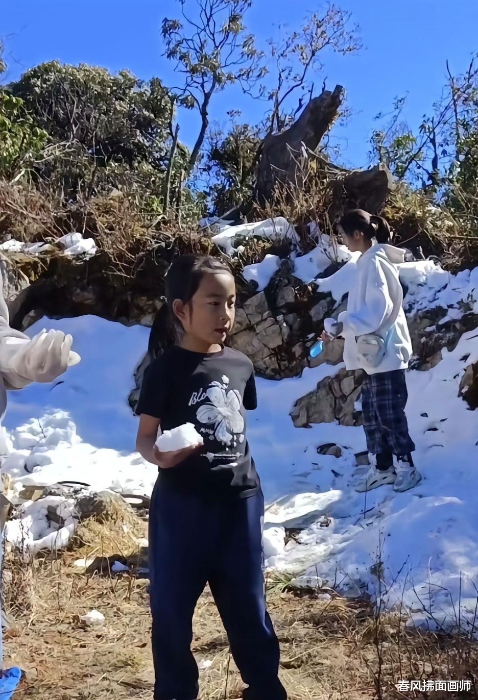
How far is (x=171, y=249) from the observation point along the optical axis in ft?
22.1

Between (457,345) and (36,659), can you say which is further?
(457,345)

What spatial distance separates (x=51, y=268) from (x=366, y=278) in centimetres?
409

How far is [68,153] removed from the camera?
10867 millimetres

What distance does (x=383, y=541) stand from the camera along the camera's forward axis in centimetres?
296

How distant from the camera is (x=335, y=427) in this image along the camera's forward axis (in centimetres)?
511

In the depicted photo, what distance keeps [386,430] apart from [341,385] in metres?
1.54

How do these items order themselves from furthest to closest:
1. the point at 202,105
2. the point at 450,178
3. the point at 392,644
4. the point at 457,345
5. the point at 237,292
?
1. the point at 202,105
2. the point at 450,178
3. the point at 237,292
4. the point at 457,345
5. the point at 392,644

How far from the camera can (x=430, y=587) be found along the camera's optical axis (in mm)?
2576

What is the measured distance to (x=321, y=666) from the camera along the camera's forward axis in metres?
2.17

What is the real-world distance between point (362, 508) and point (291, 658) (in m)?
1.48

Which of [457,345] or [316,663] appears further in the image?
[457,345]

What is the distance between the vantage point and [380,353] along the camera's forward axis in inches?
143

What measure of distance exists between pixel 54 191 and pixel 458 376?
604 cm

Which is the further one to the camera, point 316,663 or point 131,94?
point 131,94

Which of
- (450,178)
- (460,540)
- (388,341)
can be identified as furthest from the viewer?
(450,178)

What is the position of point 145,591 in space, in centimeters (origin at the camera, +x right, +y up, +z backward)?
(-44, -113, -287)

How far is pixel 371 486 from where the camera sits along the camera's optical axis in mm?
3799

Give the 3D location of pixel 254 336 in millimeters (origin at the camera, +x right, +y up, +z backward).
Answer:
(153, 133, -5992)

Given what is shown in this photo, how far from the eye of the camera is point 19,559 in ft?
9.27

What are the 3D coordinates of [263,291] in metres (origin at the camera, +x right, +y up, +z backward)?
(0.25, 0.59, -6.12)

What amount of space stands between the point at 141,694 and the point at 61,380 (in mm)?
4479

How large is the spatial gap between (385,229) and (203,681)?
304 cm
